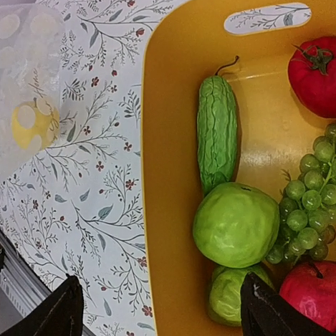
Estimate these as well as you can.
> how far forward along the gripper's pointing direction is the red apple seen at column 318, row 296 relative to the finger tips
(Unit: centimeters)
2.1 cm.
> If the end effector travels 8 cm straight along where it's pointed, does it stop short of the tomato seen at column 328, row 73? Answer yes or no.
Yes.
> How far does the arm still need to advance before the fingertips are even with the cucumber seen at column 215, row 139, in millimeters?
151 mm.
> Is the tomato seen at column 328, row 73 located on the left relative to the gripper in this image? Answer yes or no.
No.
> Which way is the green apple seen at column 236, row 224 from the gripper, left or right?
Right.
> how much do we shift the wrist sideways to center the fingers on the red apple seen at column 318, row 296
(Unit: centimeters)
12.4 cm to the right.
